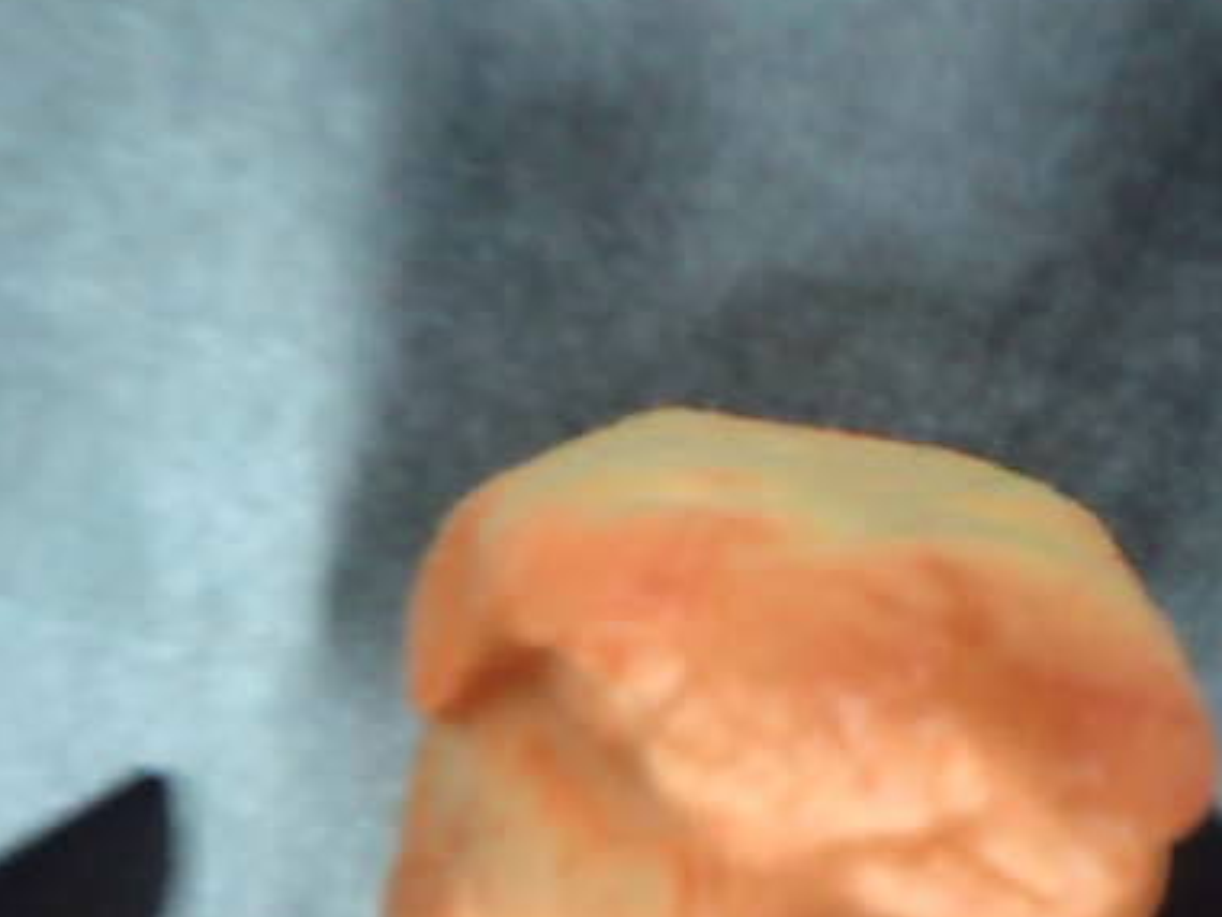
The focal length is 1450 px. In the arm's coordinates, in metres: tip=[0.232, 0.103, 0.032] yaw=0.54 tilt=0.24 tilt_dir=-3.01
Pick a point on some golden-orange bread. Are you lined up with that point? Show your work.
Golden-orange bread: at (818, 757)
Where the gripper would land: (645, 810)
Gap right in the picture ≈ 0.016 m
Gap up in the picture ≈ 0.019 m
Picture right, in the arm's axes = (cos(yaw), sin(yaw)) = (cos(0.54), sin(0.54)) = (0.858, 0.514)
Picture up, in the arm's axes = (-sin(yaw), cos(yaw)) = (-0.514, 0.858)
Move = gap right · picture right + gap up · picture up = 0.016 · (0.858, 0.514) + 0.019 · (-0.514, 0.858) = (0.004, 0.025) m
Target = tip + move = (0.232, 0.103) + (0.004, 0.025) = (0.236, 0.128) m
Length of the move = √(0.004² + 0.025²) = 0.025 m
Lined up (within 0.02 m)? 0.025 ≥ 0.02, so no
